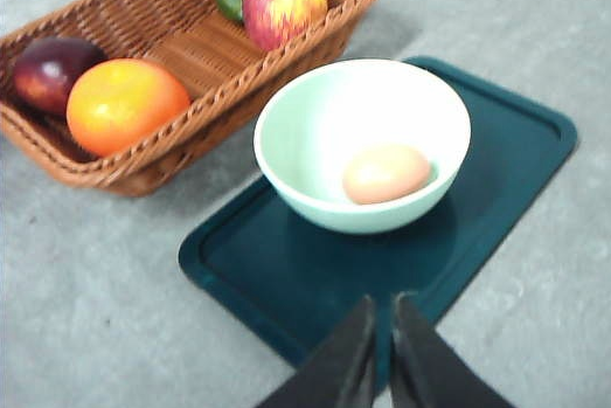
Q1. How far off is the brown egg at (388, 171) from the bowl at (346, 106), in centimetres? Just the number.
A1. 7.6

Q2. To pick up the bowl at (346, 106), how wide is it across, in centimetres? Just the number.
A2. 12.8

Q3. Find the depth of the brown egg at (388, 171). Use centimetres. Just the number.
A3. 32.6

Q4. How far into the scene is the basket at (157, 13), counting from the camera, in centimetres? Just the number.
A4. 46.6

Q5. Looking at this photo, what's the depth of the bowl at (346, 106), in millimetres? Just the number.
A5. 378

